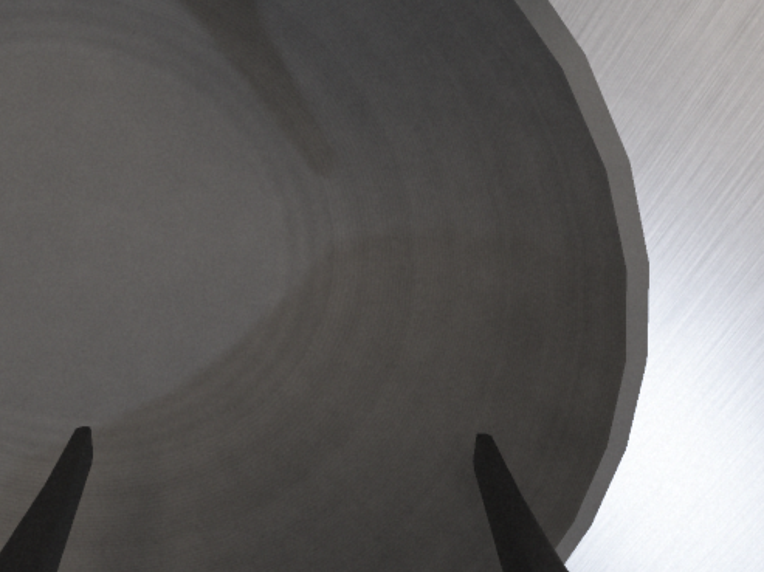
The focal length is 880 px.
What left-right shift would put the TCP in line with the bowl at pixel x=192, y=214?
0.017 m left
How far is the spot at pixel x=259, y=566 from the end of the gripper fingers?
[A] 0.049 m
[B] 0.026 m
[A]
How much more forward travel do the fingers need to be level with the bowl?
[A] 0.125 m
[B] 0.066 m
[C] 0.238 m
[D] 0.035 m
[D]
